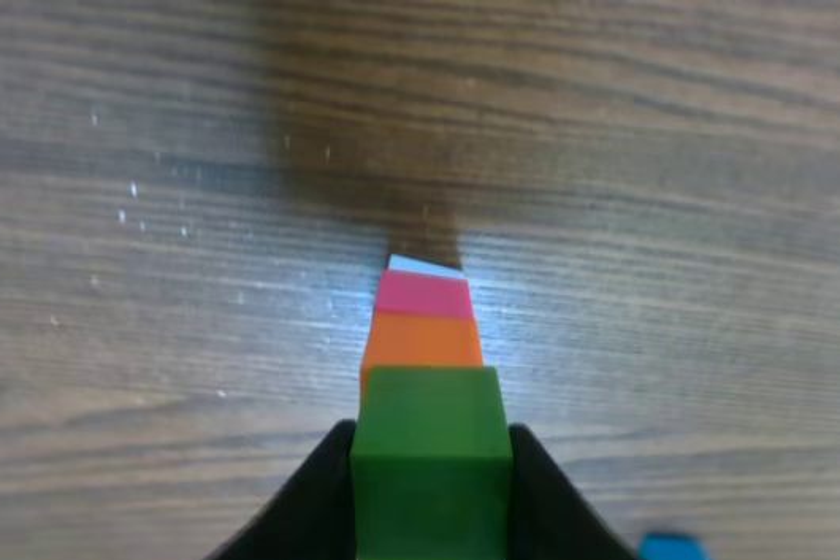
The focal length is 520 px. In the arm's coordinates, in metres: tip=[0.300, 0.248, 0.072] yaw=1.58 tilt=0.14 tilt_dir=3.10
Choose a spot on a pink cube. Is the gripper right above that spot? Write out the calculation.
Pink cube: pixel (423, 294)
Spot straight below the gripper: (430, 450)
Offset right in the image ≈ -0.002 m
Offset up in the image ≈ 0.009 m
Image right, in the arm's axes = (cos(yaw), sin(yaw)) = (cos(1.58), sin(1.58)) = (-0.009, 1.000)
Image up, in the arm's axes = (-sin(yaw), cos(yaw)) = (-1.000, -0.009)
Move = offset right × image right + offset up × image up = -0.002 × (-0.009, 1.000) + 0.009 × (-1.000, -0.009) = (-0.009, -0.002) m
Target = tip + move = (0.300, 0.248) + (-0.009, -0.002) = (0.291, 0.246) m
Length of the move = √((-0.009)² + (-0.002)²) = 0.009 m
Lined up (within 0.02 m)? 0.009 < 0.02, so yes
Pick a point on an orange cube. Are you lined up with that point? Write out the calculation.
Orange cube: pixel (423, 340)
Spot straight below the gripper: (430, 450)
Offset right in the image ≈ -0.002 m
Offset up in the image ≈ 0.007 m
Image right, in the arm's axes = (cos(yaw), sin(yaw)) = (cos(1.58), sin(1.58)) = (-0.009, 1.000)
Image up, in the arm's axes = (-sin(yaw), cos(yaw)) = (-1.000, -0.009)
Move = offset right × image right + offset up × image up = -0.002 × (-0.009, 1.000) + 0.007 × (-1.000, -0.009) = (-0.007, -0.002) m
Target = tip + move = (0.300, 0.248) + (-0.007, -0.002) = (0.293, 0.246) m
Length of the move = √((-0.007)² + (-0.002)²) = 0.007 m
Lined up (within 0.02 m)? 0.007 < 0.02, so yes
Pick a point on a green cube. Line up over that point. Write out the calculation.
Green cube: pixel (428, 419)
Spot straight below the gripper: (430, 450)
Offset right in the image ≈ 0.000 m
Offset up in the image ≈ 0.011 m
Image right, in the arm's axes = (cos(yaw), sin(yaw)) = (cos(1.58), sin(1.58)) = (-0.009, 1.000)
Image up, in the arm's axes = (-sin(yaw), cos(yaw)) = (-1.000, -0.009)
Move = offset right × image right + offset up × image up = 0.000 × (-0.009, 1.000) + 0.011 × (-1.000, -0.009) = (-0.011, 0.000) m
Target = tip + move = (0.300, 0.248) + (-0.011, 0.000) = (0.289, 0.248) m
Length of the move = √((-0.011)² + 0.000²) = 0.011 m
Lined up before moving (within 0.02 m)? 0.011 < 0.02, so yes
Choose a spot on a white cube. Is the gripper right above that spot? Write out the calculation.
White cube: pixel (419, 264)
Spot straight below the gripper: (430, 450)
Offset right in the image ≈ -0.004 m
Offset up in the image ≈ 0.010 m
Image right, in the arm's axes = (cos(yaw), sin(yaw)) = (cos(1.58), sin(1.58)) = (-0.009, 1.000)
Image up, in the arm's axes = (-sin(yaw), cos(yaw)) = (-1.000, -0.009)
Move = offset right × image right + offset up × image up = -0.004 × (-0.009, 1.000) + 0.010 × (-1.000, -0.009) = (-0.010, -0.004) m
Target = tip + move = (0.300, 0.248) + (-0.010, -0.004) = (0.290, 0.244) m
Length of the move = √((-0.010)² + (-0.004)²) = 0.011 m
Lined up (within 0.02 m)? 0.011 < 0.02, so yes
